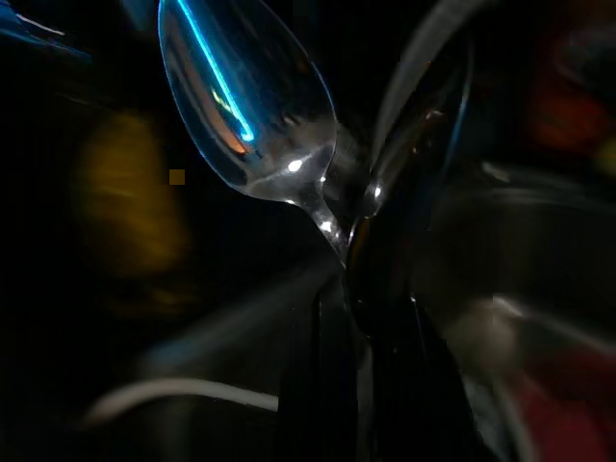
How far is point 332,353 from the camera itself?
2.91 inches

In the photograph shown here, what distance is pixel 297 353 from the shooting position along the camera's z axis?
74 millimetres

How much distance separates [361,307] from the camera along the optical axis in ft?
0.270

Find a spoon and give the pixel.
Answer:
(254,107)

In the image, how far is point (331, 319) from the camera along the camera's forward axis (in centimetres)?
7.9

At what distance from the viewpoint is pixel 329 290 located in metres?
0.083

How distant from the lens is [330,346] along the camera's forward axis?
2.95 inches

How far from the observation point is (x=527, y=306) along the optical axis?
0.510 m
